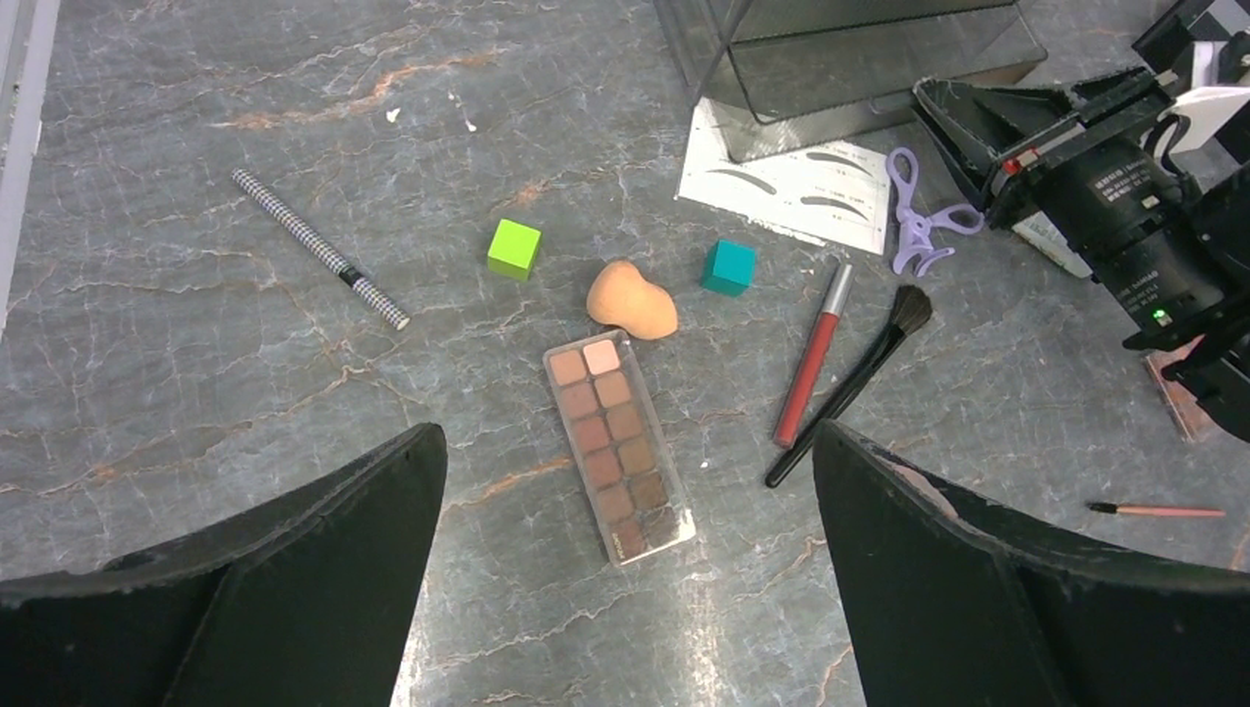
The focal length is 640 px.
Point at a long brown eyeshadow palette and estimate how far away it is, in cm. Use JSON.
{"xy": [631, 479], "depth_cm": 36.8}
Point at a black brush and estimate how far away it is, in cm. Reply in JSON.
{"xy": [913, 308], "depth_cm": 43.0}
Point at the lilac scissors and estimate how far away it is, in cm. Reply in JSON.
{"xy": [917, 224], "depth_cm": 44.1}
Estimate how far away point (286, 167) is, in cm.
37.2
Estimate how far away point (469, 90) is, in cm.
40.8
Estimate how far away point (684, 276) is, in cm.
41.0
